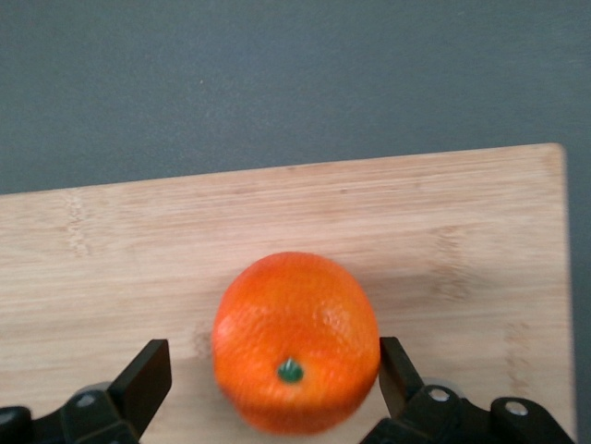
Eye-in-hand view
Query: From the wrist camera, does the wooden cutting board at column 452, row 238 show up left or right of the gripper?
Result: Right, I think.
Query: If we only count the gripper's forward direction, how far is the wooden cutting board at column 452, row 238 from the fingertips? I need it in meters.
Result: The wooden cutting board at column 452, row 238: 0.009 m.
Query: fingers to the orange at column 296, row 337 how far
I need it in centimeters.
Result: Looks like 5.4 cm.
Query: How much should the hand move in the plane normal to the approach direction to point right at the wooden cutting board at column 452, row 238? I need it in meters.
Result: Move 0.083 m right and 0.056 m up.
